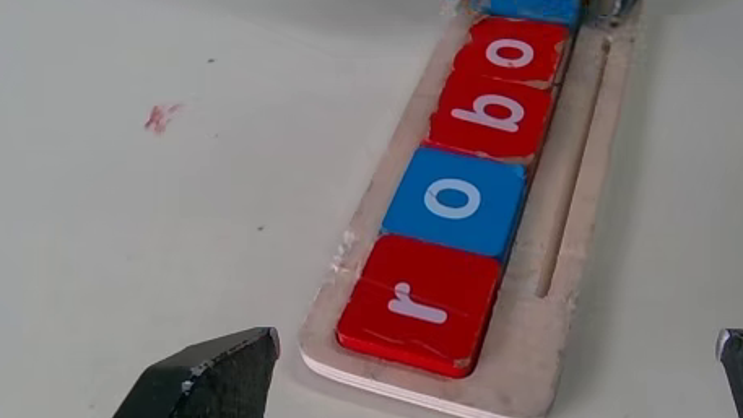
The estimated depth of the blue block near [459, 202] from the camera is 16 centimetres.
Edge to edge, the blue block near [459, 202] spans 3 centimetres.
